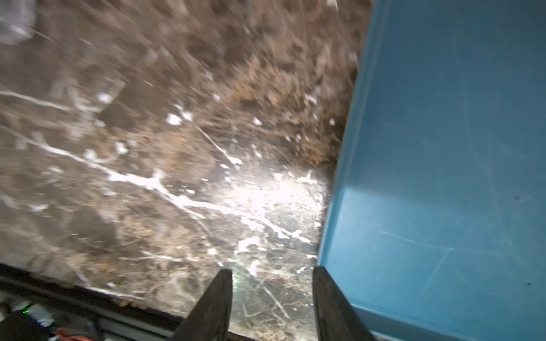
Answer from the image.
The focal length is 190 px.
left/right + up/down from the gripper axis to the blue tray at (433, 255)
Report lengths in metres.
0.11 m right, then 0.02 m down

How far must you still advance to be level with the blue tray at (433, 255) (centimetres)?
approx. 3 cm

